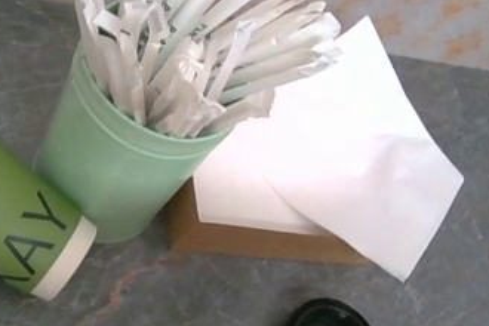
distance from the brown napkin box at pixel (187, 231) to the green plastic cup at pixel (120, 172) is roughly ten centimetres
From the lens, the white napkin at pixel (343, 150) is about fifty-five centimetres away.
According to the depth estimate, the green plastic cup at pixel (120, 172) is thirty-six centimetres from the camera.
